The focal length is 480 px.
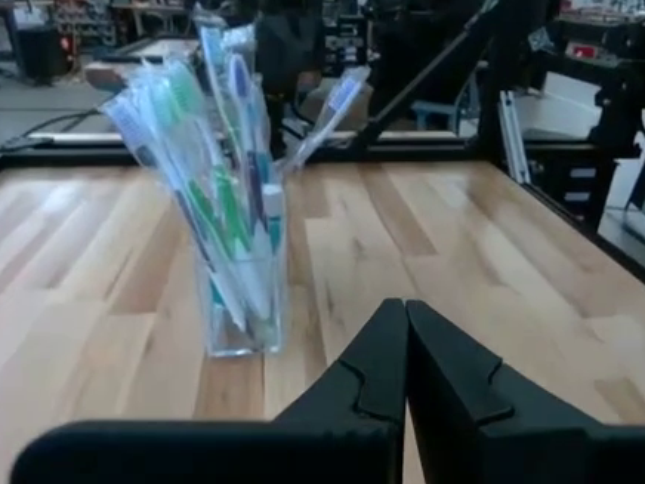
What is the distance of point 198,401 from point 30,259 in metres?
0.271

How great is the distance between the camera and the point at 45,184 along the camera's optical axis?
656 mm

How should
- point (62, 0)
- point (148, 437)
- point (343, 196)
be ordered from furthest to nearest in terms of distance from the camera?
point (62, 0), point (343, 196), point (148, 437)

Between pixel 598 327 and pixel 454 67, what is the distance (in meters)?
0.479

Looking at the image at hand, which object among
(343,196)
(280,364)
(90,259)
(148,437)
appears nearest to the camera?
(148,437)

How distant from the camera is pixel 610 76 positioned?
764 millimetres

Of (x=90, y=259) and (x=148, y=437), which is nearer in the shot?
(x=148, y=437)

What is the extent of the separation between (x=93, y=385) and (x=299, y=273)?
0.640 ft

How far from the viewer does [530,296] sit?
41.9cm

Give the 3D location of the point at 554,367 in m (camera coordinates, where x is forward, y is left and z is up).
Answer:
(0.337, -0.170, -0.092)

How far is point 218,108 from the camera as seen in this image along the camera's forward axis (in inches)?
13.01

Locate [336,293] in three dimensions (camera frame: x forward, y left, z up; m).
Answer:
(0.426, -0.013, -0.046)

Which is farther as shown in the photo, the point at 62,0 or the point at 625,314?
the point at 62,0

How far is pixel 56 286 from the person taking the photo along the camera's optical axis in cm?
43.5

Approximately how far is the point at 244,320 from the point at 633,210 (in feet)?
10.292

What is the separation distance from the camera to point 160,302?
0.415m

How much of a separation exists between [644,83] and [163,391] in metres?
0.852

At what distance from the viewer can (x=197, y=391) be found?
0.322 m

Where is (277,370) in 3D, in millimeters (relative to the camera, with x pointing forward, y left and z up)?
(339, 31, -90)

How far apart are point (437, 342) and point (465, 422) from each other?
2.1 cm

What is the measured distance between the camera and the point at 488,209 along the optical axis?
1.955ft

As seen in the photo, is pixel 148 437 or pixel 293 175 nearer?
pixel 148 437

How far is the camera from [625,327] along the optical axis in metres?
0.377
